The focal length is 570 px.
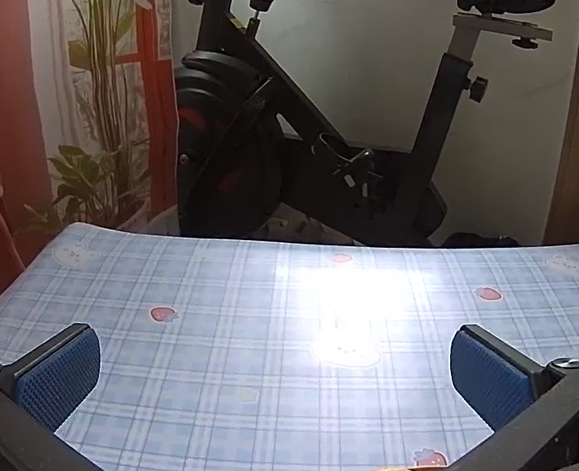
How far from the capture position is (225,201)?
4.894 ft

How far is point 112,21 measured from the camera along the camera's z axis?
1076 mm

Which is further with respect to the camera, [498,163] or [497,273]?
[498,163]

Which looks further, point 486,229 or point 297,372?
point 486,229

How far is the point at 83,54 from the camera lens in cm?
104.1

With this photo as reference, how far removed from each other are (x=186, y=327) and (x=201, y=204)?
38.61 inches

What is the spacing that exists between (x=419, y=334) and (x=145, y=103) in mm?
908

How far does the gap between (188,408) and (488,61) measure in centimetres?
119.9

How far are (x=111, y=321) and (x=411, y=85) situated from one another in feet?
3.760

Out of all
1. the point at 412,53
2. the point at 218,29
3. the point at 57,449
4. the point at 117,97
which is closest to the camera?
the point at 57,449

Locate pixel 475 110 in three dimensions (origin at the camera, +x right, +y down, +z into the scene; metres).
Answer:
(0.486, -0.318, 1.410)

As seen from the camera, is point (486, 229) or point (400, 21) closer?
point (400, 21)

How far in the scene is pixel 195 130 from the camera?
1.426 meters

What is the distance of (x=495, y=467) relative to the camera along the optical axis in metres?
0.069

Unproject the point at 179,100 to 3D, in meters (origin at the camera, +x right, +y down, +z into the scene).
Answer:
(-0.280, -0.341, 1.407)

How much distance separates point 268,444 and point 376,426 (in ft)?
0.289

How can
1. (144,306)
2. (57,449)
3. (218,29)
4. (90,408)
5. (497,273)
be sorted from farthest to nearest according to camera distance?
(218,29)
(497,273)
(144,306)
(90,408)
(57,449)

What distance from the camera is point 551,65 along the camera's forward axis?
4.128 ft

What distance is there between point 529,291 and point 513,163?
2.980 ft

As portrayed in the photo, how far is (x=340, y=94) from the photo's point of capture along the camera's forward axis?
1.555 m

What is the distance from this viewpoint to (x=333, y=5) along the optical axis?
1.456m

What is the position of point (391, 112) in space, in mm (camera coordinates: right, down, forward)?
(280, -334, 1525)

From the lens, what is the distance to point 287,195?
1.449 metres
